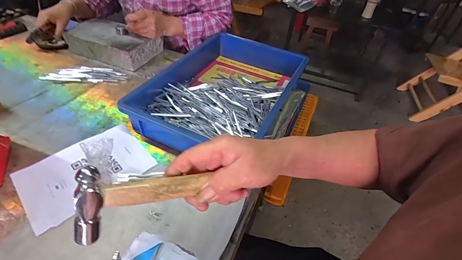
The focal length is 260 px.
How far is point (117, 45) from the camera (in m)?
0.773
